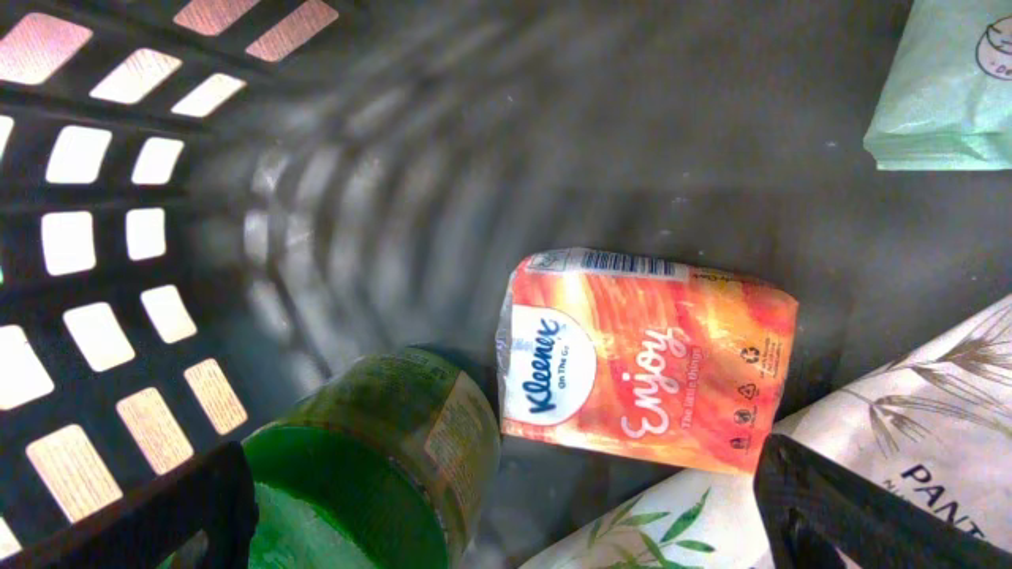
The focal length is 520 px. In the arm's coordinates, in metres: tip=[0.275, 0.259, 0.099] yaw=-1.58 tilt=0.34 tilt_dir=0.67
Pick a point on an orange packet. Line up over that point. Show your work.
Orange packet: at (644, 340)
Where the gripper would land: (547, 367)
Gap right in the picture: about 0.027 m
Gap up in the picture: about 0.010 m
Picture right, in the arm's axes = (cos(yaw), sin(yaw)) = (cos(-1.58), sin(-1.58)) = (-0.009, -1.000)
Picture up, in the arm's axes = (-sin(yaw), cos(yaw)) = (1.000, -0.009)
Move = gap right * picture right + gap up * picture up = 0.027 * (-0.009, -1.000) + 0.010 * (1.000, -0.009) = (0.010, -0.027) m
Target = tip + move = (0.275, 0.259) + (0.010, -0.027) = (0.285, 0.232) m
Length of the move = sqrt(0.010^2 + (-0.027)^2) = 0.029 m
Lined up to begin with (within 0.02 m)? 0.029 >= 0.02, so no
